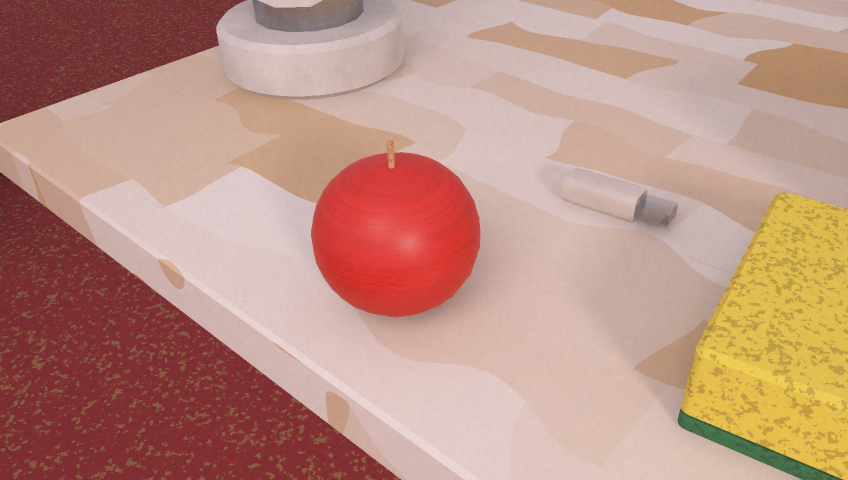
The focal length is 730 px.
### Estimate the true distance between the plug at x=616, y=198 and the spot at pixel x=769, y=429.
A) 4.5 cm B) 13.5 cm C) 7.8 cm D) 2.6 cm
B

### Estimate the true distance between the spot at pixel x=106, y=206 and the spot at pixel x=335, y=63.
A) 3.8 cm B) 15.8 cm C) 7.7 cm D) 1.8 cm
B

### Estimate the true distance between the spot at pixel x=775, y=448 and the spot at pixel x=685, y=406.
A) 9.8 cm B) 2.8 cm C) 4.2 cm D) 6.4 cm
B

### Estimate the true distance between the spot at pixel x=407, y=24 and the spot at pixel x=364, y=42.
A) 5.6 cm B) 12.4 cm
B

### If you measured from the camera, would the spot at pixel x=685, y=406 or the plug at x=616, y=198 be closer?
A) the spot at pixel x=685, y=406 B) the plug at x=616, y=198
A

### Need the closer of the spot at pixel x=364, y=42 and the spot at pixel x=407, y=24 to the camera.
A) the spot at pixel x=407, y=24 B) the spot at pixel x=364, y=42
B

